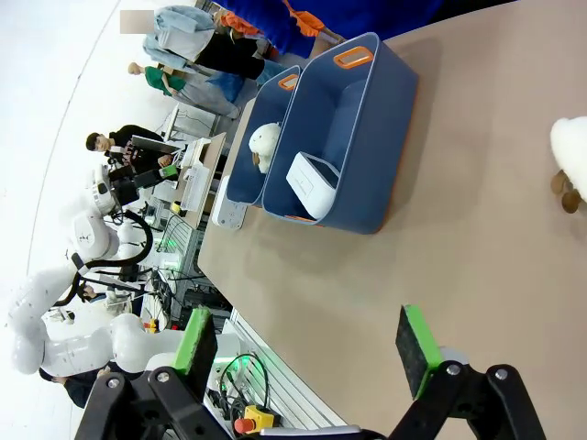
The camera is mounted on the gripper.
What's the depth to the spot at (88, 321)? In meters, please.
3.432 m
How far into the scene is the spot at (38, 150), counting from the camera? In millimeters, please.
3543 mm
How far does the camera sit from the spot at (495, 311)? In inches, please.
10.6 in
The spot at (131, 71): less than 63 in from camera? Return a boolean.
false
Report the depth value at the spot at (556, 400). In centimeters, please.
18.8 cm
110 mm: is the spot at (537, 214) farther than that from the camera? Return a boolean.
true
